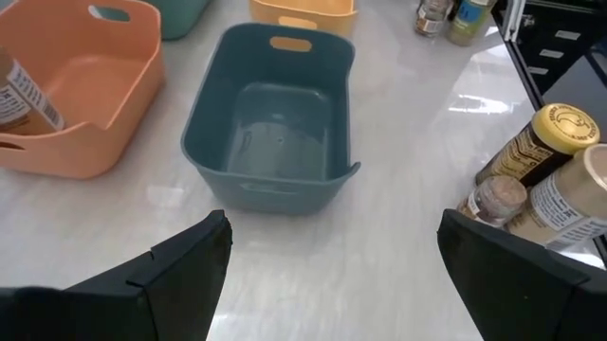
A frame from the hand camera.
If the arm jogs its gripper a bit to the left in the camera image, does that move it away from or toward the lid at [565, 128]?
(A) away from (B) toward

(A)

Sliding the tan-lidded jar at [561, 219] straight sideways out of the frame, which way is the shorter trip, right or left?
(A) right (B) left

(A)

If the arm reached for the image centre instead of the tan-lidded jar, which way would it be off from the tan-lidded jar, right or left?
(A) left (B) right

(A)

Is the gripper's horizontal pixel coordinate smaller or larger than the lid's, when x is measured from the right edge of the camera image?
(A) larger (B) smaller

(A)

